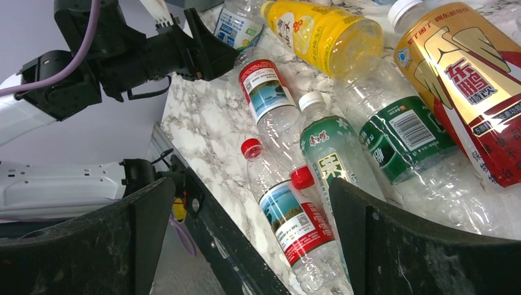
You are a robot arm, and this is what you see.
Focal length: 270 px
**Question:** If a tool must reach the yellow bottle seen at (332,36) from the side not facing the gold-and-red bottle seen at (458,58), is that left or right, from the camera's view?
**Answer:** left

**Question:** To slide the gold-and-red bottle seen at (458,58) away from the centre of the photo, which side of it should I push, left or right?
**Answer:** left

